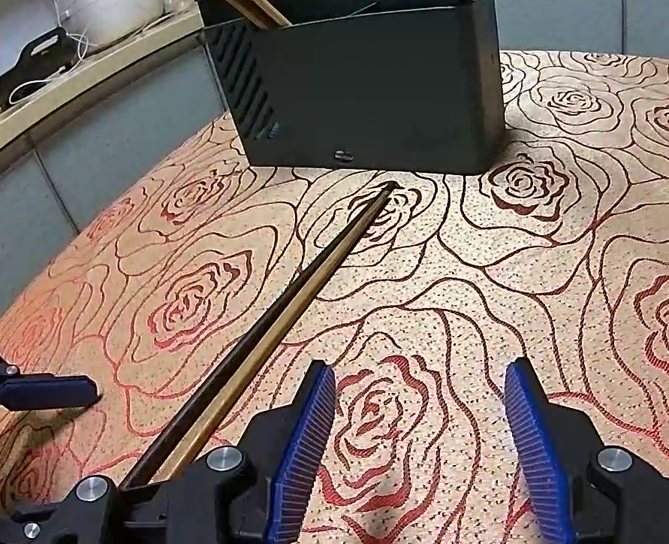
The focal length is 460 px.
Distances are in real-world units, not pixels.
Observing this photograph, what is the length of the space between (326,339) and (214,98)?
880 mm

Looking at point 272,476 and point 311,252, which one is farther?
point 311,252

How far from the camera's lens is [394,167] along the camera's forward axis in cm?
32.1

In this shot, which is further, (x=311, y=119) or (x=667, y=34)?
(x=667, y=34)

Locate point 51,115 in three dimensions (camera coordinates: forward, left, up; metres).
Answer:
(0.643, 0.491, 0.251)

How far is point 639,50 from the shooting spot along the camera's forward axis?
0.80 m

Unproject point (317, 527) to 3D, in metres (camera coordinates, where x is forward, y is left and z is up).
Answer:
(0.148, 0.009, -0.091)

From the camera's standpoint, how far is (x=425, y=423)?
0.555 ft

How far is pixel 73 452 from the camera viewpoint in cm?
20.1

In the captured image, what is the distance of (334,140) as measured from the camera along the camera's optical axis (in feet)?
1.09

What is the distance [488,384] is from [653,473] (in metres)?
0.11

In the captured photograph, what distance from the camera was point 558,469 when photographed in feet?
0.24

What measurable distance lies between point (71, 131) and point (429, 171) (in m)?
0.67

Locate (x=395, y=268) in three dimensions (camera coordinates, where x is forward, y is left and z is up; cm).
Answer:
(24.2, -3.2, 0.2)

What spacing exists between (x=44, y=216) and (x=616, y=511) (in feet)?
2.72

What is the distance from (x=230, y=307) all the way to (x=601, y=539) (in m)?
0.22

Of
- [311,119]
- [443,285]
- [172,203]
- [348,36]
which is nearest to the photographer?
[443,285]

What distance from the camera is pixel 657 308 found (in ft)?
0.56

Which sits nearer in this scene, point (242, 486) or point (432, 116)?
point (242, 486)

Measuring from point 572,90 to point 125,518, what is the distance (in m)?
0.45

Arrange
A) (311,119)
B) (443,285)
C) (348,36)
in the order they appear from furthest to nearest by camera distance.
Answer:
(311,119) > (348,36) > (443,285)

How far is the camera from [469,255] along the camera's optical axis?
23.4 cm

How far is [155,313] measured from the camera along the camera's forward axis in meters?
0.27
